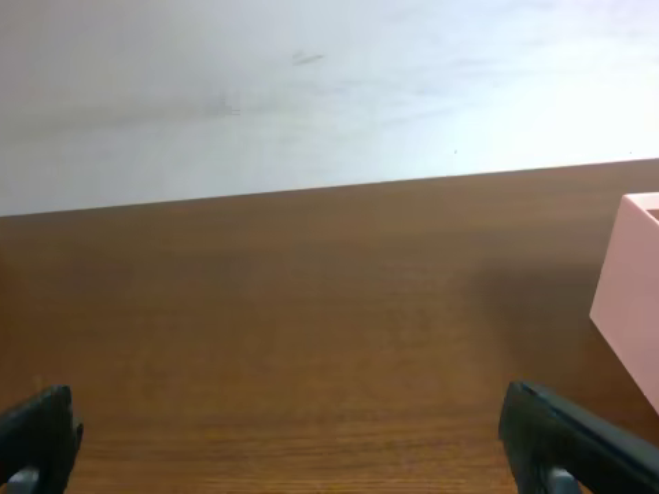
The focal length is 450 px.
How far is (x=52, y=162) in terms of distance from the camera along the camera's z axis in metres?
0.604

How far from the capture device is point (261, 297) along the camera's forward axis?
0.414m

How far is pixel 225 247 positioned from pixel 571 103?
0.458 m

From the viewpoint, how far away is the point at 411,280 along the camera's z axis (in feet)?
1.370

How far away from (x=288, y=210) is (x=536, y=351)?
1.096 ft

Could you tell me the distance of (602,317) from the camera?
34.2cm

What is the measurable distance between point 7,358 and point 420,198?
46.9 cm

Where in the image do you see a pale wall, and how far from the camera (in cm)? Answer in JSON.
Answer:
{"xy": [306, 83], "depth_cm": 55.5}

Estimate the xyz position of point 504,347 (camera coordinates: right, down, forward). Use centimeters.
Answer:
(12.7, 7.4, 33.6)

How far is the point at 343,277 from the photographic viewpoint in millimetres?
430

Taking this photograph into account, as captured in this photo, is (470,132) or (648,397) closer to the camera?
(648,397)

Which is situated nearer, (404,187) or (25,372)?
(25,372)

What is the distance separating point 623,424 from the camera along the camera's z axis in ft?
0.904

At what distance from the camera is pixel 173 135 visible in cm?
58.5

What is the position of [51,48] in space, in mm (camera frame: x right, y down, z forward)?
(-351, -251, 532)

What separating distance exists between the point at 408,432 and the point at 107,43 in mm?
550

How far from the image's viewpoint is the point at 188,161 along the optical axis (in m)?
0.605

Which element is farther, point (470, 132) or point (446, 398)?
point (470, 132)
